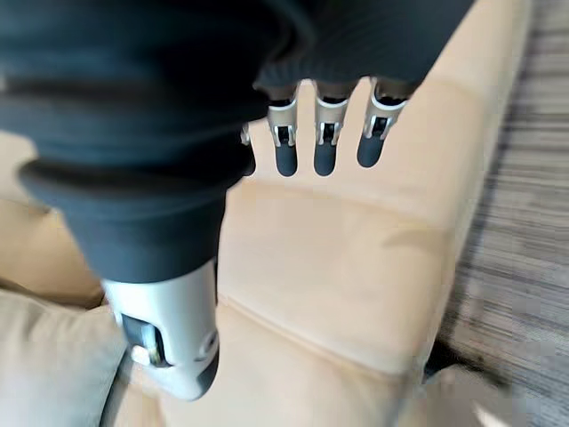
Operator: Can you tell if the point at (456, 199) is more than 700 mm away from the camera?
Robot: No
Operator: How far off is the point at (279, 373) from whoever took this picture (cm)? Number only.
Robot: 34.2
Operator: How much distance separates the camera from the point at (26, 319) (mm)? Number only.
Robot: 488
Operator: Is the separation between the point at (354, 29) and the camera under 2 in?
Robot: No
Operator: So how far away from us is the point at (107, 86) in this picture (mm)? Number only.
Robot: 42
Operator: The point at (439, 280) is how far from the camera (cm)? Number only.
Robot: 35.5
